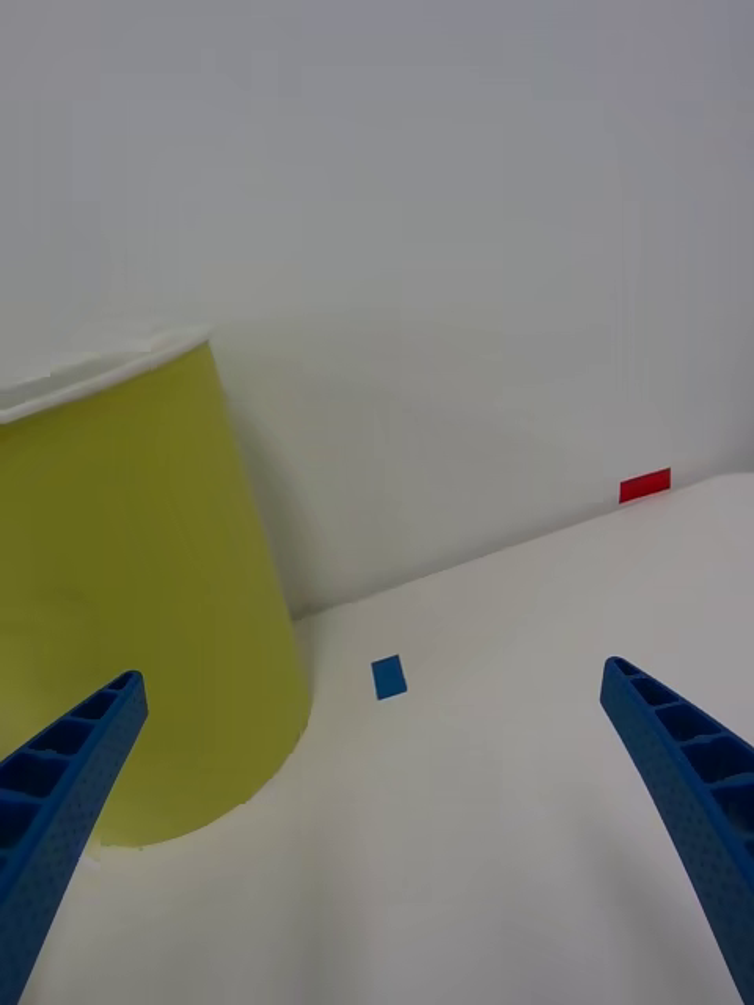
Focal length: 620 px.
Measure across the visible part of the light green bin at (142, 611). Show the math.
Actual size: about 28.4 cm
Edges: (51, 373), (189, 832)
Size in the image = sqrt((189 - 51)^2 + (832 - 373)^2) = 479 px
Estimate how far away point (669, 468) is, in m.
0.497
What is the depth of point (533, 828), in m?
0.271
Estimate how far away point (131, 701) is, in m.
0.139
